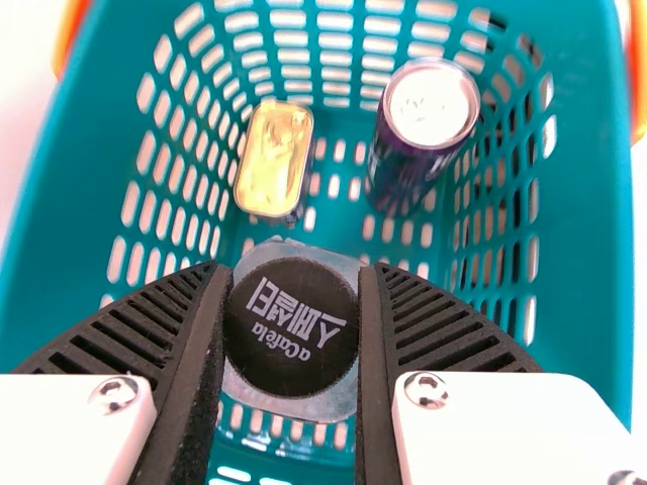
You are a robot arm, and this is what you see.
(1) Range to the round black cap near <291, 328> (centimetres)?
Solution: 10.7 centimetres
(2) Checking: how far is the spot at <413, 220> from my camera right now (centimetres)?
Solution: 37.1 centimetres
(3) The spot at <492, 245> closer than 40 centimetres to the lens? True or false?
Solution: true
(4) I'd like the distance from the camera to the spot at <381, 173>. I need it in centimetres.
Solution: 28.6 centimetres
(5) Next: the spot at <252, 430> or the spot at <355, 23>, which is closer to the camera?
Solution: the spot at <355, 23>
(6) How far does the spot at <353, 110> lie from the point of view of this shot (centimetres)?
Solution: 37.7 centimetres
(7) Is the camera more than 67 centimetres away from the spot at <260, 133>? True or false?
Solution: false
